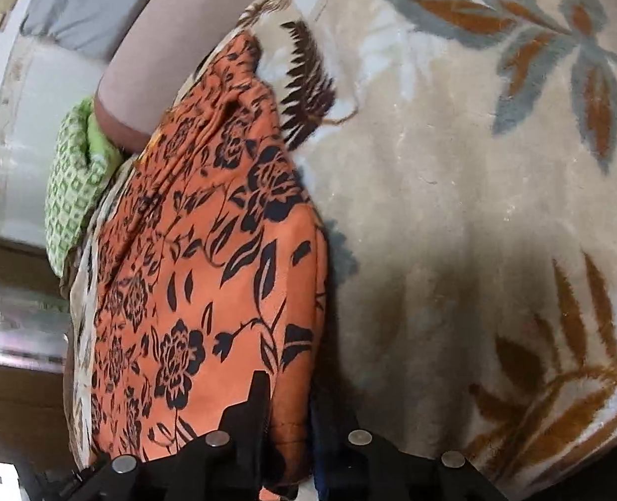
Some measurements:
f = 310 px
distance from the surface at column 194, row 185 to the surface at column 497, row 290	296 mm
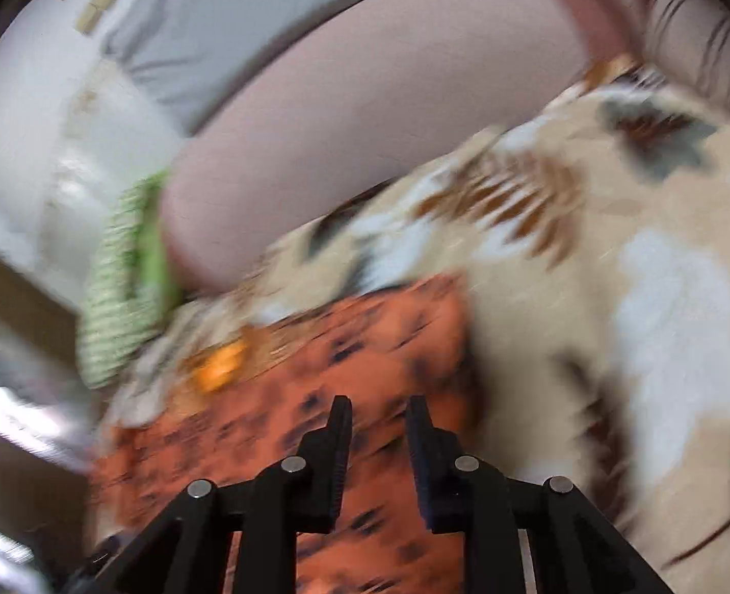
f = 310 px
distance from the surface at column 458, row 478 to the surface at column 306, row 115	372 mm
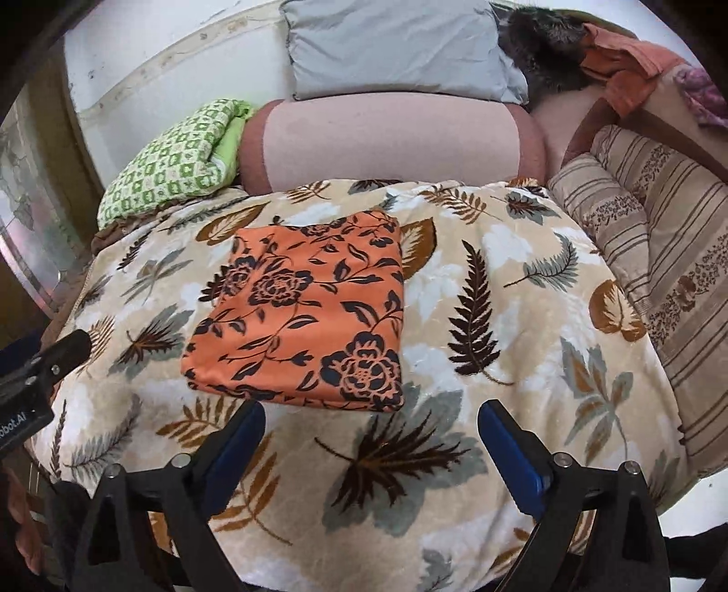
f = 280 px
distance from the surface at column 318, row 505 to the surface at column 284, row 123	751 mm
